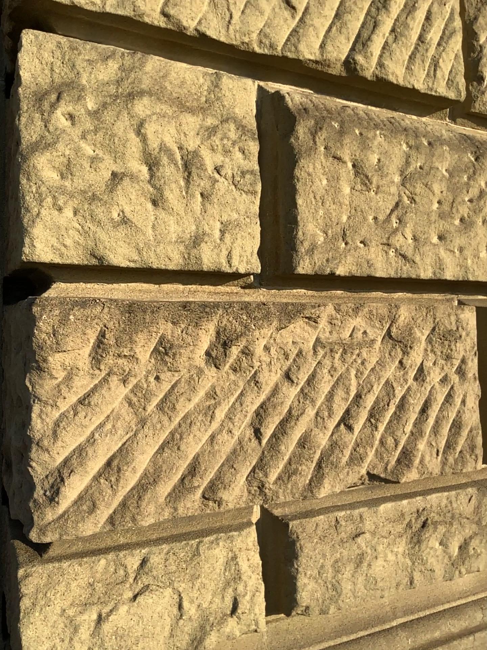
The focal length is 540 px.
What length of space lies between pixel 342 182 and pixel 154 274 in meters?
0.50

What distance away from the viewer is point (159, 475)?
1.06 m

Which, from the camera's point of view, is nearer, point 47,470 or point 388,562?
point 47,470

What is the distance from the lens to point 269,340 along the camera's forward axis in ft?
3.88

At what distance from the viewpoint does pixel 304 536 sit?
1231 millimetres

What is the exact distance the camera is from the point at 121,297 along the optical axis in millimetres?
1021

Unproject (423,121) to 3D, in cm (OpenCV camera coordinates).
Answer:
(48, -54, 143)

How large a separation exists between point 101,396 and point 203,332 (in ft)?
0.77

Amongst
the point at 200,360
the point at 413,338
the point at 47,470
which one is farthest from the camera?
the point at 413,338

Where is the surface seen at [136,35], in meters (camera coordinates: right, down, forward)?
(-0.23, -0.62, 1.14)

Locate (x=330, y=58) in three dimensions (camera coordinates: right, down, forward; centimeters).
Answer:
(21, -65, 130)

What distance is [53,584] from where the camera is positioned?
3.29 feet

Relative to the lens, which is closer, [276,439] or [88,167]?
[88,167]

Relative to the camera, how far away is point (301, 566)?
1.23 metres

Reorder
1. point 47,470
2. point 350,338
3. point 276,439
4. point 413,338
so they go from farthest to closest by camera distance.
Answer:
point 413,338 → point 350,338 → point 276,439 → point 47,470

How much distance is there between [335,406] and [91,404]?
559 mm

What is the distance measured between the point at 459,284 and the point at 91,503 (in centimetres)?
106

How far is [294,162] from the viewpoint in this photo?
1.23 m

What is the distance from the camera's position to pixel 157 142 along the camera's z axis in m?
1.09

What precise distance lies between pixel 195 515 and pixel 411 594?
0.69 m

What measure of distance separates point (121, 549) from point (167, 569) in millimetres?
100

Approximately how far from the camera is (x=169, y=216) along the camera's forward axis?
110 centimetres

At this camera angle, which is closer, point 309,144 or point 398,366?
point 309,144
